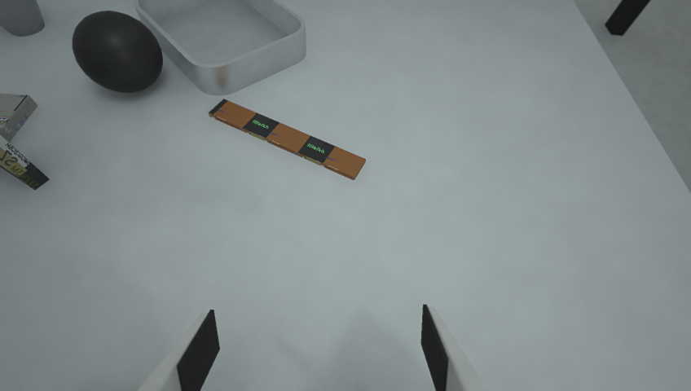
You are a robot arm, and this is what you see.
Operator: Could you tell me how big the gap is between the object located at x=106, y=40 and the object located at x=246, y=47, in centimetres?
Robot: 0.9
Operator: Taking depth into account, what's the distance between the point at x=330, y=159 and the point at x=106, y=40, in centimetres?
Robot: 20.0
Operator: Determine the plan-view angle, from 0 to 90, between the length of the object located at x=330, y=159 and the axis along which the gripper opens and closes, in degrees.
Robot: 28
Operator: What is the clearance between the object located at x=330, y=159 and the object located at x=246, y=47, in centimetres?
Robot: 1.0
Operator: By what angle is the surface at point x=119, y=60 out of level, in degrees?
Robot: 68
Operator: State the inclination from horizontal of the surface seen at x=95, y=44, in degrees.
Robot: 46
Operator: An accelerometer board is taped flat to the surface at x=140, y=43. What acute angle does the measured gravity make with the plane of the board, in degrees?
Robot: 29
